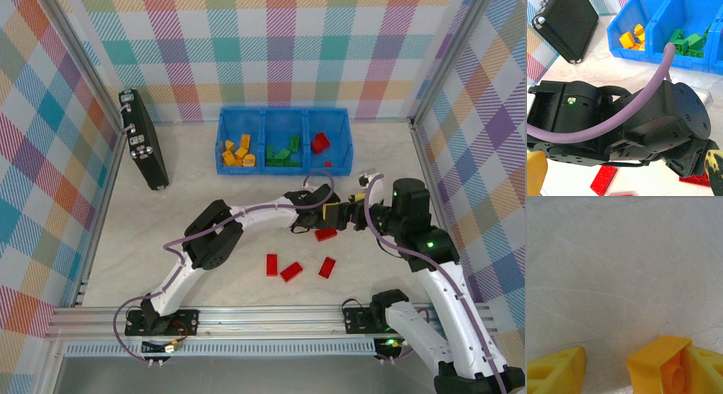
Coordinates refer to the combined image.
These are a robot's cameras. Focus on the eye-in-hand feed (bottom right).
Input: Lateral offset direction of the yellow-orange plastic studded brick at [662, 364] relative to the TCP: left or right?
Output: Right.
